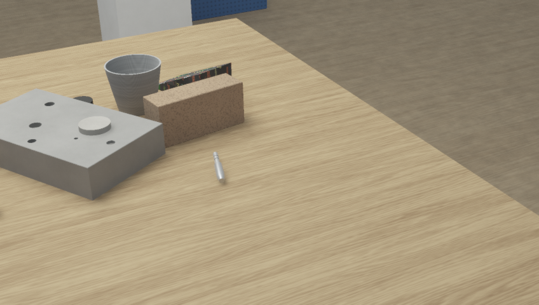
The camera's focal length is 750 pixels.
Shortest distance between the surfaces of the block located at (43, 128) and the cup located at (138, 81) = 5.1 cm
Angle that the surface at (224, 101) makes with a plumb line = 0°
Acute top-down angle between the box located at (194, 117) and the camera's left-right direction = 36°
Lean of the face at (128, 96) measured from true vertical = 11°
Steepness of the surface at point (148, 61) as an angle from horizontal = 80°
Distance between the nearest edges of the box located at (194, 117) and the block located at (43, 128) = 0.6 cm
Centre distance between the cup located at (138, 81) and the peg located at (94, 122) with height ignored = 14.9 cm
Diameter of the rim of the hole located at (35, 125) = 1.5 cm
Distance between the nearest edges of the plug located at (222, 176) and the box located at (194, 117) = 5.7 cm
